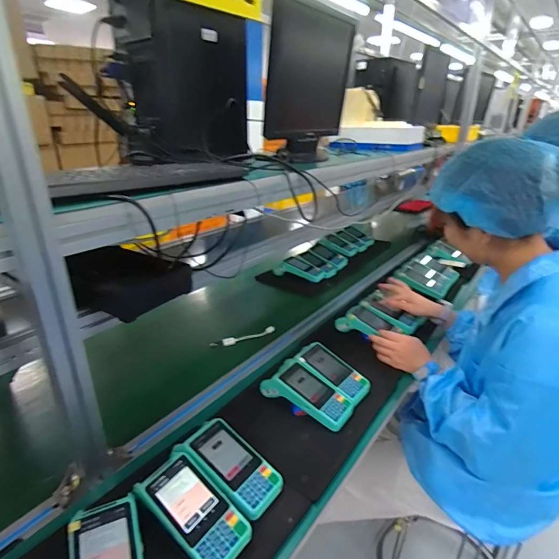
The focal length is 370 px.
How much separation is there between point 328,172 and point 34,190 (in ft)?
2.456

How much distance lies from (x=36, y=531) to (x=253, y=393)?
0.400 metres

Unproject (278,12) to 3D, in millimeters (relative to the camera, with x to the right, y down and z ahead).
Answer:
(-4, -581, 825)

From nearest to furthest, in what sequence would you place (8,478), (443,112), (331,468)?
(331,468) → (8,478) → (443,112)

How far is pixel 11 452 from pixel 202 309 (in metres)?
0.680

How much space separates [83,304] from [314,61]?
0.913 m

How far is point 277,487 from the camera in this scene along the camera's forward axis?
0.559 m

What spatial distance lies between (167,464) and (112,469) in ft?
0.480

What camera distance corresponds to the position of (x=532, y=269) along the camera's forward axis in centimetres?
68.0

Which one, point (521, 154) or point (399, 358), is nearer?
point (521, 154)

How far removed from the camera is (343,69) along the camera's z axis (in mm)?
1140

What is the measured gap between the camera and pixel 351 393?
29.33 inches

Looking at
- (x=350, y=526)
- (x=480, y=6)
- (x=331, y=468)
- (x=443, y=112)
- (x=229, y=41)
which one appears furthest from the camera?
(x=443, y=112)

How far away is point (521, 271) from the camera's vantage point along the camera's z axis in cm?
69.2

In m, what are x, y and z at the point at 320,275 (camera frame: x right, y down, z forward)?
(0.143, -0.014, 1.331)

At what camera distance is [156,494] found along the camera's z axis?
0.506 meters

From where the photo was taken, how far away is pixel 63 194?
1.715 ft

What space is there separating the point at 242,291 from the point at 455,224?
80.8cm

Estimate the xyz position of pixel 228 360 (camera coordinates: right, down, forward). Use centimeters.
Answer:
(-13.2, 20.9, 96.3)

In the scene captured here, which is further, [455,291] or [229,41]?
[455,291]

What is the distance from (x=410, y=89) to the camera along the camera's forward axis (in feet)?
5.628

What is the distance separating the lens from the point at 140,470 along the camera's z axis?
61.3cm

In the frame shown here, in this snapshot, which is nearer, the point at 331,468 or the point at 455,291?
the point at 331,468
